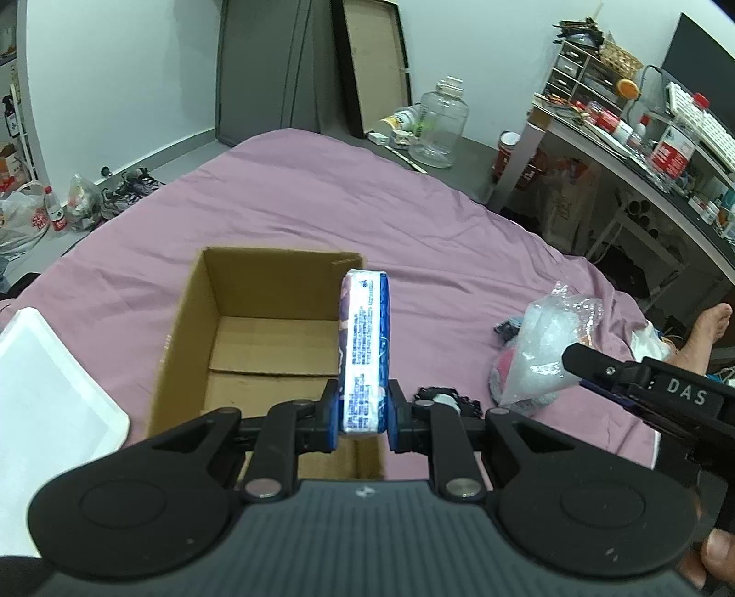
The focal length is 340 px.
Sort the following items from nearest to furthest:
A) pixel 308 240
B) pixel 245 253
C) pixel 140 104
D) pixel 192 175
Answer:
pixel 245 253 < pixel 308 240 < pixel 192 175 < pixel 140 104

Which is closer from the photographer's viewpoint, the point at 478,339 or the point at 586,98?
the point at 478,339

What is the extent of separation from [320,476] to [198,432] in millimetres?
208

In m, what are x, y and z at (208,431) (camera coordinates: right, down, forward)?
(-0.043, 0.035, 0.084)

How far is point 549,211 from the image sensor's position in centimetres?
83.1

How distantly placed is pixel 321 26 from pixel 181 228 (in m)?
0.589

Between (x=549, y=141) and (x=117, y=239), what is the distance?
1.083 metres

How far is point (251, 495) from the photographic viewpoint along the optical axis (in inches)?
2.23

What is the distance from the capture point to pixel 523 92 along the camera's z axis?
0.793 m

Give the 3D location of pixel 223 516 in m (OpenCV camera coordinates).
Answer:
(-0.025, 0.037, 0.048)

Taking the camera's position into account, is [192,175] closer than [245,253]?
No

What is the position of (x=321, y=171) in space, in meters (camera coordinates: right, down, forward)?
(-0.075, -0.240, 0.572)

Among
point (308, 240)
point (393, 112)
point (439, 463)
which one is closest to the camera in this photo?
point (439, 463)

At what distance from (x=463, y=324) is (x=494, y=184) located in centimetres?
53.7

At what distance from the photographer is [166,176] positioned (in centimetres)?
125.0

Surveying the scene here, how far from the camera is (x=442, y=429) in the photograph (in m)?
0.086

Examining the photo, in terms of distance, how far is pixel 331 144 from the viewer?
642 mm

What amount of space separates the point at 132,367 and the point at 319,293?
0.705 feet

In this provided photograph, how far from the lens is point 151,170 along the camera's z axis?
1243 mm

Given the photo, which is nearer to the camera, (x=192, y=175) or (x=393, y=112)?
(x=192, y=175)

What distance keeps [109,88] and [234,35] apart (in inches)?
23.66

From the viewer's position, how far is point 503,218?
58.2 centimetres

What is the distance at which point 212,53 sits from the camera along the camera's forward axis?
113.2cm
